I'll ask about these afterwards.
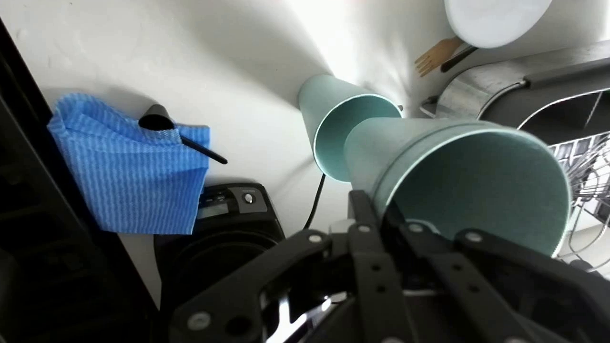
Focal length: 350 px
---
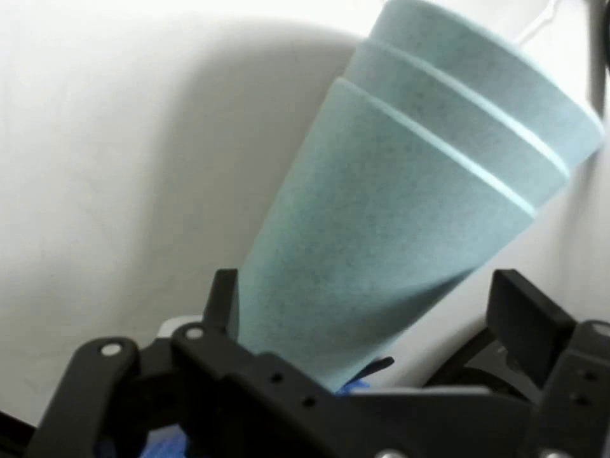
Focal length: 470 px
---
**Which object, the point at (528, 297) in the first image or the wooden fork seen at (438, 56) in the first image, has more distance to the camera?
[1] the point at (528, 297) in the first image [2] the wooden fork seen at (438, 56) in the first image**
[2] the wooden fork seen at (438, 56) in the first image

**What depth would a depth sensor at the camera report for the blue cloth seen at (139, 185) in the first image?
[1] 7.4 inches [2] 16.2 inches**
[2] 16.2 inches

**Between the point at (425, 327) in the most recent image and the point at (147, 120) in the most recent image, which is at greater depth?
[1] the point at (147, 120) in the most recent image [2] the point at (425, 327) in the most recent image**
[2] the point at (425, 327) in the most recent image

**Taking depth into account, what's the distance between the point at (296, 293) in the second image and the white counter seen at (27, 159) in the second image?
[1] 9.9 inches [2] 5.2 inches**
[2] 5.2 inches

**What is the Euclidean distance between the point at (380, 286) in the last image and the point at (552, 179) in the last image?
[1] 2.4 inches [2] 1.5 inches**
[1] 2.4 inches

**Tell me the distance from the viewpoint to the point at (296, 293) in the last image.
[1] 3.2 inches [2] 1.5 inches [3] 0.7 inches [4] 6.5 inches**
[4] 6.5 inches

